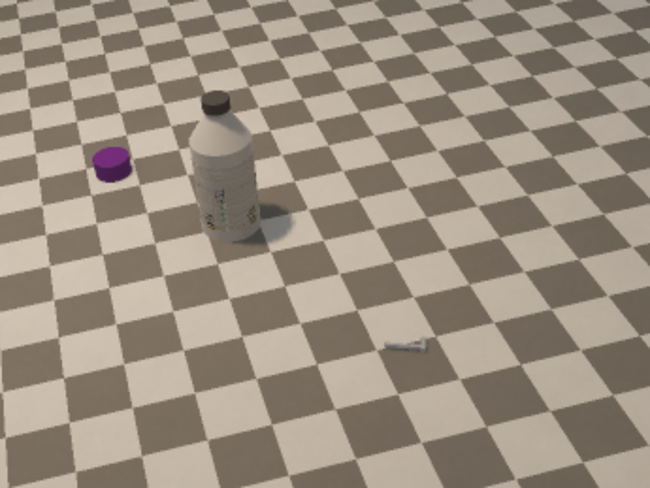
The spot at pixel (347, 151) sits deeper in the scene than the bottle at (225, 172), by 7.3 inches.
The extra depth of the spot at pixel (509, 130) over the spot at pixel (219, 164) is 8.3 inches.
From the lens, the cylinder at (112, 164) is about 47.6 inches away.
From the viewpoint of this photo, the spot at pixel (108, 149) is 48.7 inches away.
